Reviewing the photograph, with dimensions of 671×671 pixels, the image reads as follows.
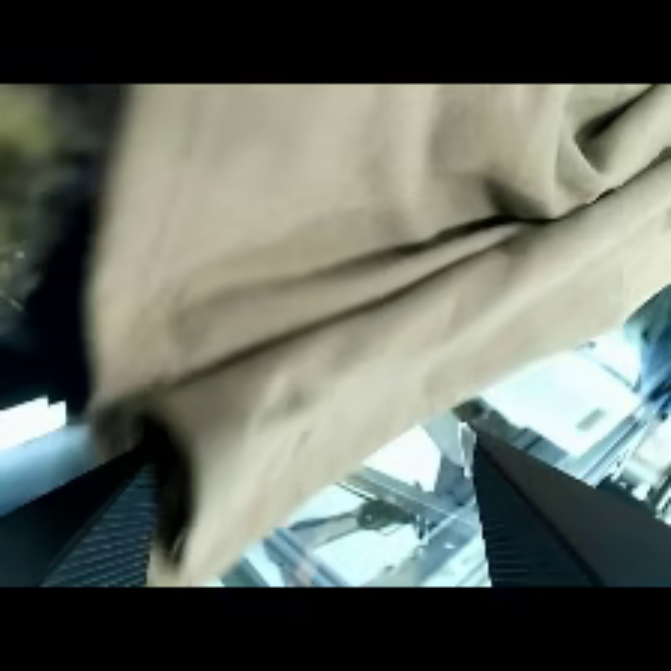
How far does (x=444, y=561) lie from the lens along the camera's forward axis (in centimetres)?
55.3

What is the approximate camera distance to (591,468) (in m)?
0.839

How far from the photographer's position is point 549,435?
0.670 m

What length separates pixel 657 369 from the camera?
862mm
